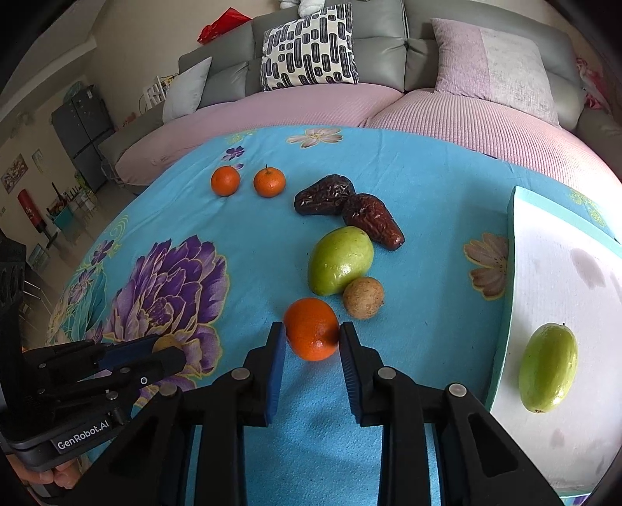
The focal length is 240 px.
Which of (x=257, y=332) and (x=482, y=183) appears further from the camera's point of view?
(x=482, y=183)

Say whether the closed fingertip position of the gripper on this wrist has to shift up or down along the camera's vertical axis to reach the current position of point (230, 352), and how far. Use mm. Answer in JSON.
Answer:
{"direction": "down", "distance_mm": 19}

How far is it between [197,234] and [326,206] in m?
0.138

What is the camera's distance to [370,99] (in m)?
0.519

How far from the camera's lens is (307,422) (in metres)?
0.110

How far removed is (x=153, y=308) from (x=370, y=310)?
18.2cm

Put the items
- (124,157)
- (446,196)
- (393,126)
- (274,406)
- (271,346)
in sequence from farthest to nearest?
(124,157)
(393,126)
(446,196)
(271,346)
(274,406)

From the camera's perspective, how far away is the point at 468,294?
135mm

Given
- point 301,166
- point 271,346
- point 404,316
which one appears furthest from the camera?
point 301,166

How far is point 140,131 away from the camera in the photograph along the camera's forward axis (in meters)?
1.103

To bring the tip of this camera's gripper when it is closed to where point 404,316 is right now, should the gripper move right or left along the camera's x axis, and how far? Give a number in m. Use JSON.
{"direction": "right", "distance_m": 0.058}

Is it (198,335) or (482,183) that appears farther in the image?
(482,183)

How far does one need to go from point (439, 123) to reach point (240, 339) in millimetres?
444

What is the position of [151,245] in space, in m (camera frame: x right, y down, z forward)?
(-0.188, -0.026, 0.236)

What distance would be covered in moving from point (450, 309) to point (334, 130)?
31.5cm

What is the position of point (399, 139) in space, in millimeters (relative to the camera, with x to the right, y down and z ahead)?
(122, -176, 276)

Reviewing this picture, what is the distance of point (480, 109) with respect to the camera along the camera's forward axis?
13.26 inches

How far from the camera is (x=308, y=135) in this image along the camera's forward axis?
33.2 cm

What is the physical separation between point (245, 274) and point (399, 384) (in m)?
0.144

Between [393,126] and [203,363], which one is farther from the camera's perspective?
[393,126]

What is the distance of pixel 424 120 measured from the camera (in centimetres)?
33.5

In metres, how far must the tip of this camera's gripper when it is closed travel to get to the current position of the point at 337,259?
0.047

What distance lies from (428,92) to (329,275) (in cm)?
69.0

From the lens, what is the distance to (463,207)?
0.607ft

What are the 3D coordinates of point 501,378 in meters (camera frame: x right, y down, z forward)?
(0.089, 0.052, 0.075)

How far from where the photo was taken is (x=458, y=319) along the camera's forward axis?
0.417 feet

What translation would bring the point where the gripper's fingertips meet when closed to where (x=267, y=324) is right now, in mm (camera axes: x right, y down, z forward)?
(-29, 1, 23)
